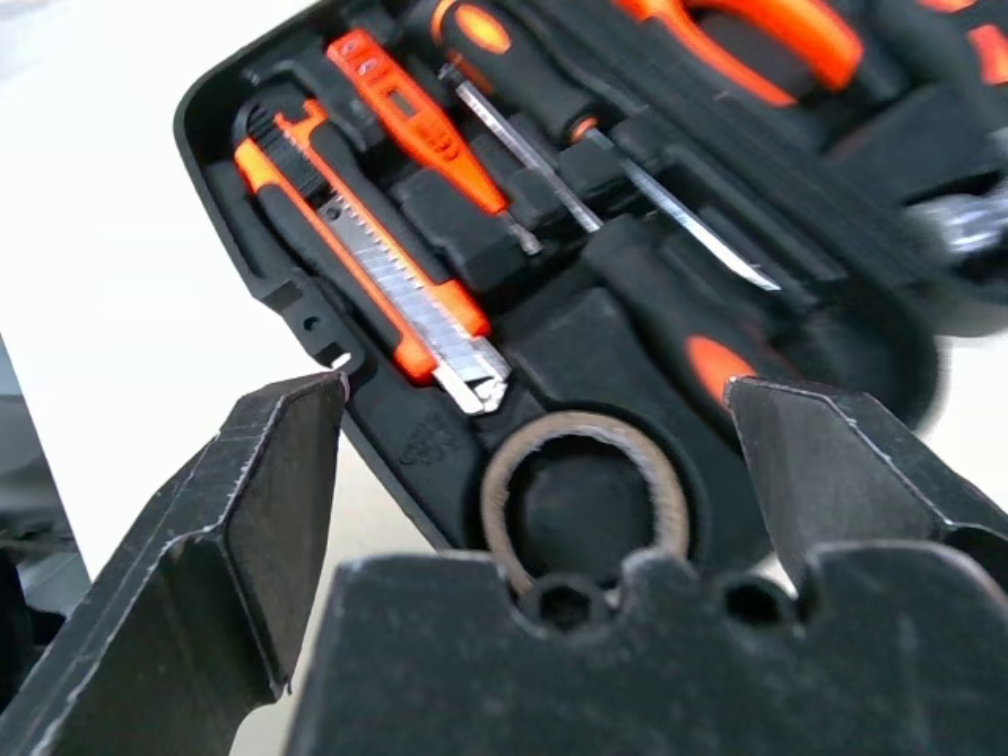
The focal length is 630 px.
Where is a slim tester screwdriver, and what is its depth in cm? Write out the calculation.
Position in the image: (392, 96)
Opposite edges: (420, 163), (455, 129)
Span in the image = sqrt((455 - 420)**2 + (163 - 129)**2) = 49 px
Actual span ~ 1.7 cm
Distance from the camera = focal length * actual span / span in the image = 630 * 1.7 / 49 = 21.9 cm
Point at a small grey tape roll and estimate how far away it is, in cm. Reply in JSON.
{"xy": [586, 500], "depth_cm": 16.5}
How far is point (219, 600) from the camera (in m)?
0.061
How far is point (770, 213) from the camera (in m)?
0.187
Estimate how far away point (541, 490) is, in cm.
16.6
